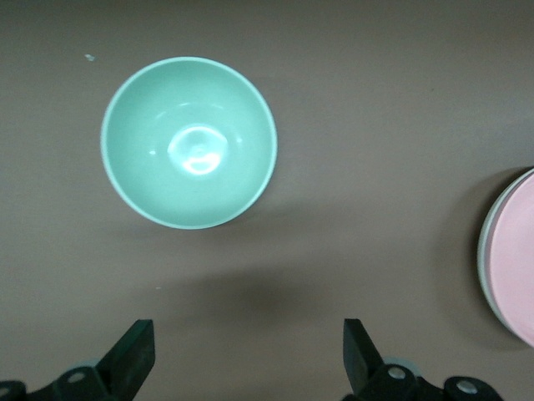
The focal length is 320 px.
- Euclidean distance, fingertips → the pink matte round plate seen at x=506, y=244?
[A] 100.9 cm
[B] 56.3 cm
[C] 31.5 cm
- C
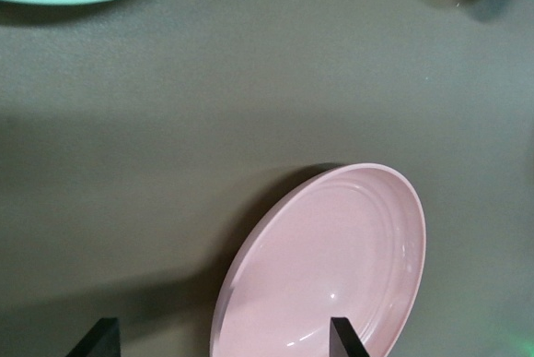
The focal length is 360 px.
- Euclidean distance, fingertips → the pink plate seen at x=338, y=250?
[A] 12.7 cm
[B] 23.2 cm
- A
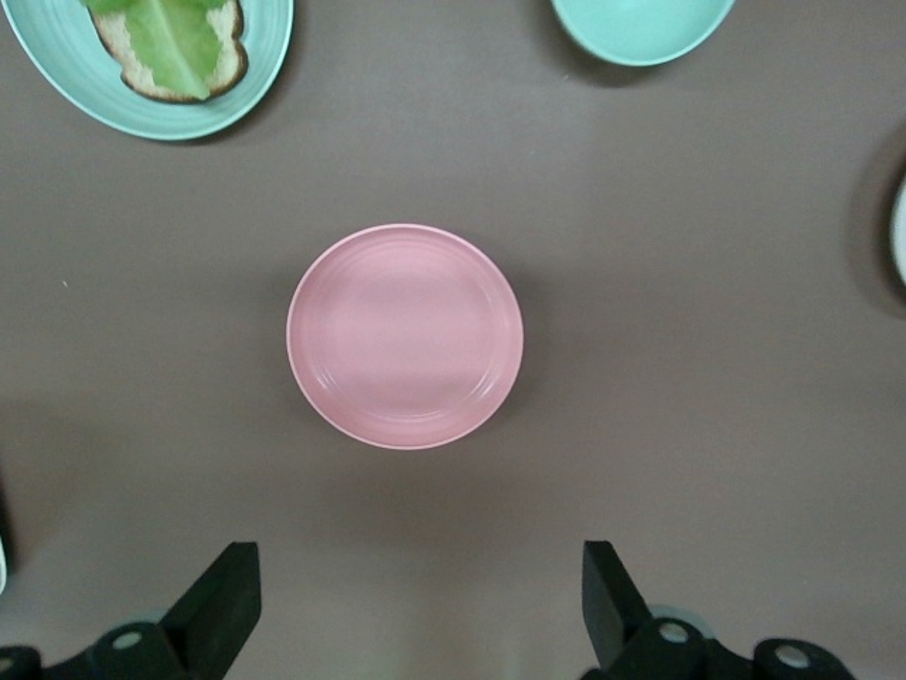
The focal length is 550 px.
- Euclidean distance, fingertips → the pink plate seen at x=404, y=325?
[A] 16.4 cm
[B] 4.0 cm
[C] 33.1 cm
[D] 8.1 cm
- C
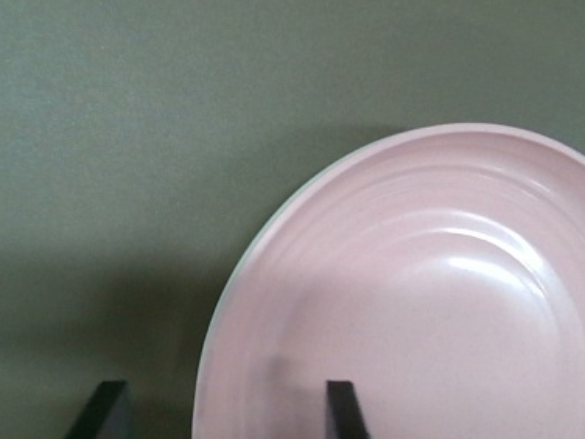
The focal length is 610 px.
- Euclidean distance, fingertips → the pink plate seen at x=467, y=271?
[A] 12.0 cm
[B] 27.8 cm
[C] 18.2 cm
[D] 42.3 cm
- A
